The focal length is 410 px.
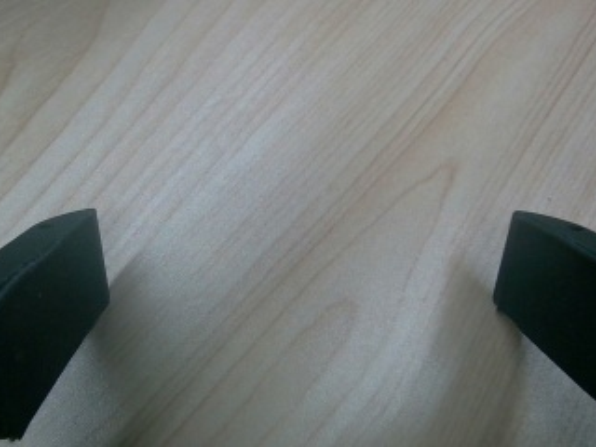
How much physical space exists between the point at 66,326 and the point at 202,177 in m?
0.06

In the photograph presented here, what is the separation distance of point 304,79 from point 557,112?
8.3cm

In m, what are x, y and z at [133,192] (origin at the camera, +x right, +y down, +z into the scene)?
(-0.048, -0.009, 0.114)

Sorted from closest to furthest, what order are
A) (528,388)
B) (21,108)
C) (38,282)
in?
(38,282) < (528,388) < (21,108)

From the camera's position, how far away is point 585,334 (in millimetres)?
73

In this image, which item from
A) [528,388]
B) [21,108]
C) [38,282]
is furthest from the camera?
[21,108]

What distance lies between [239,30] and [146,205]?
74 mm

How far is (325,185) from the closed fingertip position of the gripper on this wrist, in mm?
17

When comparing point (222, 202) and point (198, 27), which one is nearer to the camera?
point (222, 202)

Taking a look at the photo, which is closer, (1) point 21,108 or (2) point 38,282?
(2) point 38,282

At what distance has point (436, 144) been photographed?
128 millimetres

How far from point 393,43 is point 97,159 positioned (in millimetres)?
107

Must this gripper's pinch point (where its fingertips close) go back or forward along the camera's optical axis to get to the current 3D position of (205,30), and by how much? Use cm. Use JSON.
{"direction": "forward", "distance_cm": 2.9}

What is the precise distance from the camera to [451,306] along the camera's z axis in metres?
0.11

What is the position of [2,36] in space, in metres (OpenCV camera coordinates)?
(-0.104, -0.066, 0.134)

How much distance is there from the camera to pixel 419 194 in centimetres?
12.0

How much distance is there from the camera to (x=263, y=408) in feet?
0.31

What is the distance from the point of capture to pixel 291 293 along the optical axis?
0.11 meters

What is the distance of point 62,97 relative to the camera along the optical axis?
125 mm

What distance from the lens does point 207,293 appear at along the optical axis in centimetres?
10.4

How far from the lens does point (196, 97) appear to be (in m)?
0.13

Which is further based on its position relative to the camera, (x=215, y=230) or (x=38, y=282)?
(x=215, y=230)

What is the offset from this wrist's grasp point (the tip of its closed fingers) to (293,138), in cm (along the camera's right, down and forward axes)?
(-0.3, -2.8, 1.3)

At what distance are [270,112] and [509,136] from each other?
0.07 metres

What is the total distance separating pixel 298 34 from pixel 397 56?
0.116ft

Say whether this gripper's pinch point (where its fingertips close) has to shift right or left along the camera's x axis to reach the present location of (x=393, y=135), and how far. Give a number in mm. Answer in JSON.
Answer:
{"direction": "right", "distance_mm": 29}

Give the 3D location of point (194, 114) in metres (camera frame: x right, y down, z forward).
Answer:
(-0.033, -0.035, 0.127)
